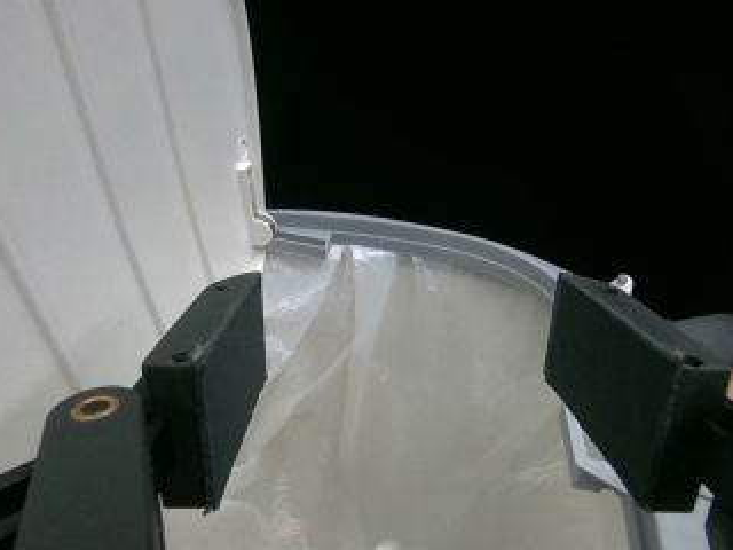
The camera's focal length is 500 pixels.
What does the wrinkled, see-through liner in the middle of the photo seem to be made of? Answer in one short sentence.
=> It seems to be made of thin plastic.
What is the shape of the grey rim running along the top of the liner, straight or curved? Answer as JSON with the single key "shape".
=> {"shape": "curved"}
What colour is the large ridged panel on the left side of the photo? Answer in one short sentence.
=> The panel is white.
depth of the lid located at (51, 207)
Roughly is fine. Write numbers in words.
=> Ten centimetres.
